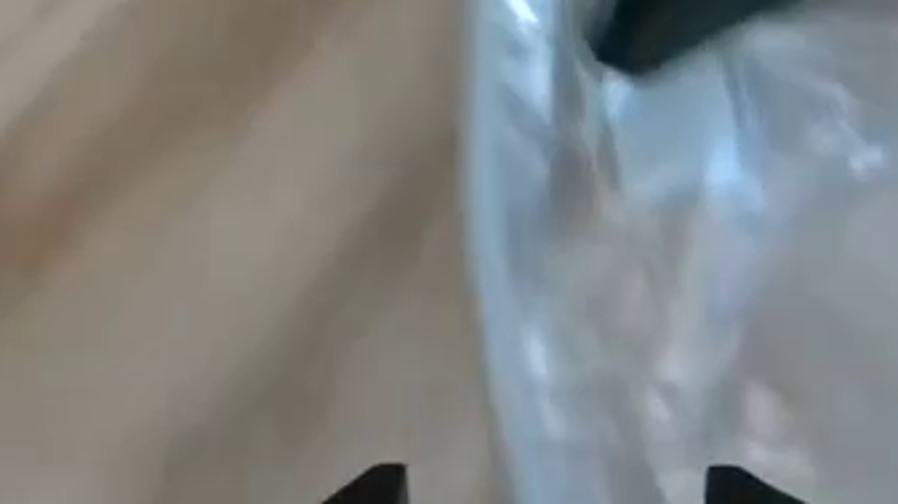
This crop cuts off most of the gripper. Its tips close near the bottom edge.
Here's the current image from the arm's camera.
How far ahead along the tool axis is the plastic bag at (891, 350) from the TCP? 3.6 centimeters ahead.
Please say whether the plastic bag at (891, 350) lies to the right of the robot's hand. yes
